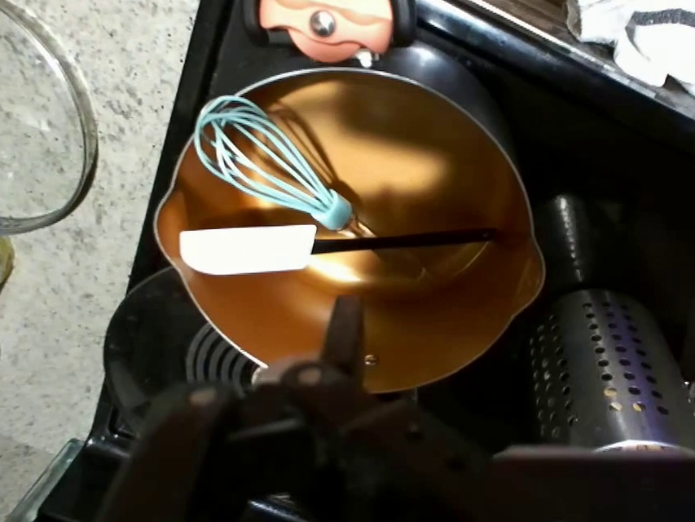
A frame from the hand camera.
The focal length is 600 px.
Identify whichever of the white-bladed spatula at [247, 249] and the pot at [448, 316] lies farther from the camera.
The pot is further away.

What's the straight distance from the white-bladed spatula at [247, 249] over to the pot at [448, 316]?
Somewhere around 16.5 centimeters.

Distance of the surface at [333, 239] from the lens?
49.4 centimeters from the camera.

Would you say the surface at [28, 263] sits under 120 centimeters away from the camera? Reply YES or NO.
YES

